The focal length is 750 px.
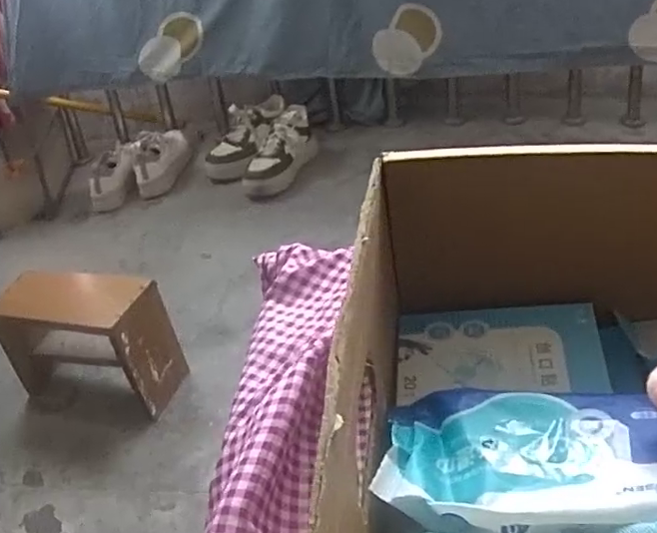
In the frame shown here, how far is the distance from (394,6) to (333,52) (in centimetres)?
17.8

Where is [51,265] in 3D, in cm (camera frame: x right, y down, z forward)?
(-62.1, -2.5, 160.1)

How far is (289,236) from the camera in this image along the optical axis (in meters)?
1.486

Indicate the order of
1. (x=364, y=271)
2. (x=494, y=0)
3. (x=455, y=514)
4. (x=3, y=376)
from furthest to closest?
1. (x=494, y=0)
2. (x=3, y=376)
3. (x=364, y=271)
4. (x=455, y=514)

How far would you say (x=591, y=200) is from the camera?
14.82 inches

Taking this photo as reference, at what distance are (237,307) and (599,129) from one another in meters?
0.963

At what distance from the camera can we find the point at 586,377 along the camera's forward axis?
355 mm

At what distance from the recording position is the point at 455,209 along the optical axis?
1.287 ft

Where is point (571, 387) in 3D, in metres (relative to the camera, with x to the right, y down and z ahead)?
(0.119, 0.059, 0.352)

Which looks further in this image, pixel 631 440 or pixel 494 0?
pixel 494 0

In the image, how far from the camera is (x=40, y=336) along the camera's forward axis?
1167 mm

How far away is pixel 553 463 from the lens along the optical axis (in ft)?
0.964

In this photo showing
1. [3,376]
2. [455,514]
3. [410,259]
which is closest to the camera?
[455,514]

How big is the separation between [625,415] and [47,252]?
1561 millimetres

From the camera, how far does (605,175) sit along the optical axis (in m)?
0.368

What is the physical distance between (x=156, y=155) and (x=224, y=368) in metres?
0.748

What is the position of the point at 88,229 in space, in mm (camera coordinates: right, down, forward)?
(-564, -104, 1701)

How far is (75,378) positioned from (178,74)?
0.864 m

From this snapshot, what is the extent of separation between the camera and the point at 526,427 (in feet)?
1.038

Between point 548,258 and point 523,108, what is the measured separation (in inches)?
57.33

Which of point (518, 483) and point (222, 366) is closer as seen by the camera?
point (518, 483)

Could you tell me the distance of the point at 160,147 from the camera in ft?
5.820
